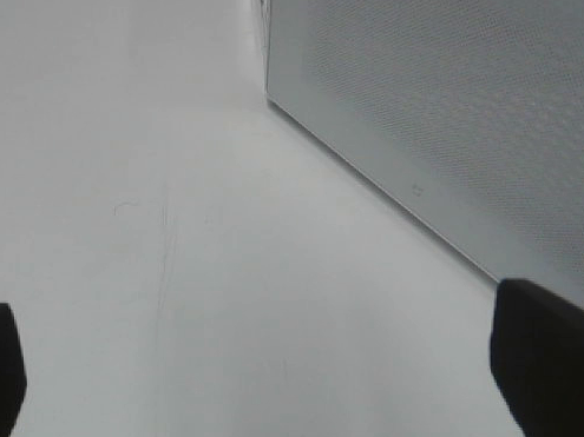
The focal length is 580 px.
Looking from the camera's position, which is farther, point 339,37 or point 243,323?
point 339,37

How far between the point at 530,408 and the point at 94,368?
31.7 cm

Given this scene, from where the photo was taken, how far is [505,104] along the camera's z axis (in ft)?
1.16

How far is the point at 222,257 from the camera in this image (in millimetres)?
435

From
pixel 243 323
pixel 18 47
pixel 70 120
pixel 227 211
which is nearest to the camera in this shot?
pixel 243 323

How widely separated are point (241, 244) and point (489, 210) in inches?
7.01

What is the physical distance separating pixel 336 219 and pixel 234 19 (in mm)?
297

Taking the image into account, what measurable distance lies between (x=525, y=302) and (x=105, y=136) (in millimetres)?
457

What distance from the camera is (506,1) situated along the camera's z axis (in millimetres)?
319

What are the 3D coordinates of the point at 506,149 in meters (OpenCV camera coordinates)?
(0.132, -0.043, 0.368)

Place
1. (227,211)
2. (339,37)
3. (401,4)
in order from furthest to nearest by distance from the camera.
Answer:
(227,211) > (339,37) > (401,4)

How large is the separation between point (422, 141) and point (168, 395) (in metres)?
0.24

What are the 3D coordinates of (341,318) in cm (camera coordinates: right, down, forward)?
(3.4, 6.9, 41.0)

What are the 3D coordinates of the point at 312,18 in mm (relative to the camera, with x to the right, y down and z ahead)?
(16, -155, 446)

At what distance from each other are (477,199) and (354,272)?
0.329 feet

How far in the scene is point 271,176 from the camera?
491 millimetres

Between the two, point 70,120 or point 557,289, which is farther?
point 70,120

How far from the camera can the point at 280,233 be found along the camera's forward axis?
0.45 metres

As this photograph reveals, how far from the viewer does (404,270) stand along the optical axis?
17.28 inches

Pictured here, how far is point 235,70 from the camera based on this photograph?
0.58 metres

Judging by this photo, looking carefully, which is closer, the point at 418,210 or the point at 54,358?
the point at 54,358

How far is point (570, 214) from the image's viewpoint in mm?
357

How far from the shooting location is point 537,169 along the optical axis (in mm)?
359
